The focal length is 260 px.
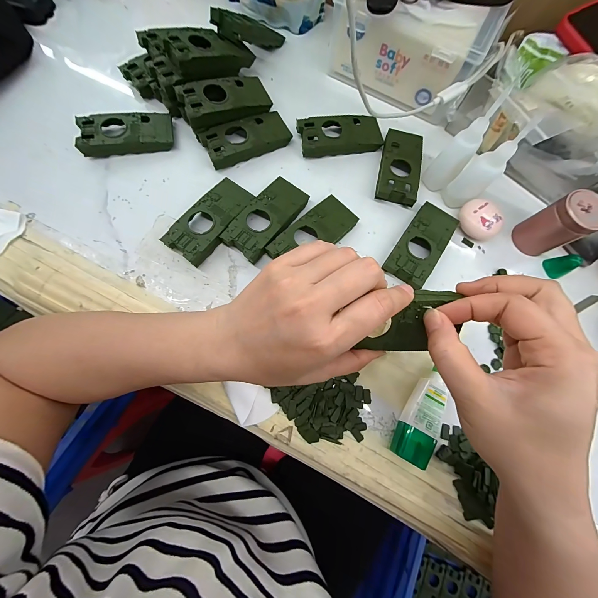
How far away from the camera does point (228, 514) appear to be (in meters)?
0.303

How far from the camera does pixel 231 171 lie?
0.316 metres

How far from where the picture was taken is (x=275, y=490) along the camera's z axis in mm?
379

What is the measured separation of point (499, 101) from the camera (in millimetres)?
235

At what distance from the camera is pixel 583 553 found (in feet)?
0.457

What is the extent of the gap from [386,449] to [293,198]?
10.91 inches

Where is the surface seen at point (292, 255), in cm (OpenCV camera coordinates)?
(-0.4, -2.8, 16.8)

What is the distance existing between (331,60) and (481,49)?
17.6cm

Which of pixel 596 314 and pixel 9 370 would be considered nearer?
pixel 9 370

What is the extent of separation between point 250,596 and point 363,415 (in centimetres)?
16.7

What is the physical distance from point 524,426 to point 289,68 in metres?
0.477

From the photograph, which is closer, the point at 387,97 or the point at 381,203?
the point at 381,203

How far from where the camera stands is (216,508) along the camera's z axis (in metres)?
0.308

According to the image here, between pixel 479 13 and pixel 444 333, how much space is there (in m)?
0.379

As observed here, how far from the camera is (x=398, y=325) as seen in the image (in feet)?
0.617

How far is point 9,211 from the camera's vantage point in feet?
0.923

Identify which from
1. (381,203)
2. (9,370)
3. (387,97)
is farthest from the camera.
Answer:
(387,97)

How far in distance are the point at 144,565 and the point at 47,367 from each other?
0.156 m

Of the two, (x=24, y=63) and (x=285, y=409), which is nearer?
(x=285, y=409)

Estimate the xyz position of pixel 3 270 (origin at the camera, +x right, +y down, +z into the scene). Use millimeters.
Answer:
(-305, -29, 270)

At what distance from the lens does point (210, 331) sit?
17.4 cm

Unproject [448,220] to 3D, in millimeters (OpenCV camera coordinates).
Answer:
(173, -92, 304)

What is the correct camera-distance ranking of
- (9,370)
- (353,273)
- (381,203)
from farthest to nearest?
(381,203) → (9,370) → (353,273)
